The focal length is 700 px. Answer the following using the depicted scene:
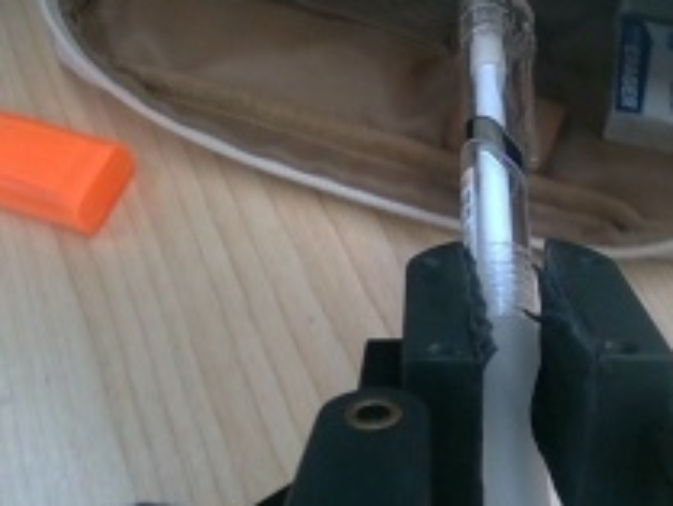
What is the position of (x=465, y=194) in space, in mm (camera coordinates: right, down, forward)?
(19, -8, 101)

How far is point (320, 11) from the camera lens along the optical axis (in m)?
0.201

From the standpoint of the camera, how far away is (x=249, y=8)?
0.207 meters

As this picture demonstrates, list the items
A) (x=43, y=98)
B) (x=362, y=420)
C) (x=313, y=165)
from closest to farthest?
1. (x=362, y=420)
2. (x=313, y=165)
3. (x=43, y=98)

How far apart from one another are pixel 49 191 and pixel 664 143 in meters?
0.150

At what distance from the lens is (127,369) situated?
6.65 inches

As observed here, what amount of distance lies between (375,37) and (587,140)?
6.7cm

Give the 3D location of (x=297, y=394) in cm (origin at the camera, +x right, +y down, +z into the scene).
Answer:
(-0.8, 3.1, 15.8)

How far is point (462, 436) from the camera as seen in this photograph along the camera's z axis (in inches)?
2.89

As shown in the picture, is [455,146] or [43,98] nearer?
[455,146]

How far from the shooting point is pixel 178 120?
0.188 m

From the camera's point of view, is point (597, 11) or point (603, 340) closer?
point (603, 340)

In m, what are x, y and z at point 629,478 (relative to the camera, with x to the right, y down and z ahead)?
(0.031, 0.024, 0.070)

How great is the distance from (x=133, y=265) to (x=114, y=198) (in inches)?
0.81

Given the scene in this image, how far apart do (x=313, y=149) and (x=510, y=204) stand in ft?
0.304

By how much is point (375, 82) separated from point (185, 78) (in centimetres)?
5.1

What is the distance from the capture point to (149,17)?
8.32 inches

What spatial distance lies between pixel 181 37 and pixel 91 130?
3.6 cm

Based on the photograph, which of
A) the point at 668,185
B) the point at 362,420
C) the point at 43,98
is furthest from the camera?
the point at 43,98

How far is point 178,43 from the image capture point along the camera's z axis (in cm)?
20.5

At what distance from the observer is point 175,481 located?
15.4 cm

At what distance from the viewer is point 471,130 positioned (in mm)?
108

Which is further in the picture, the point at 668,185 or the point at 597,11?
the point at 597,11
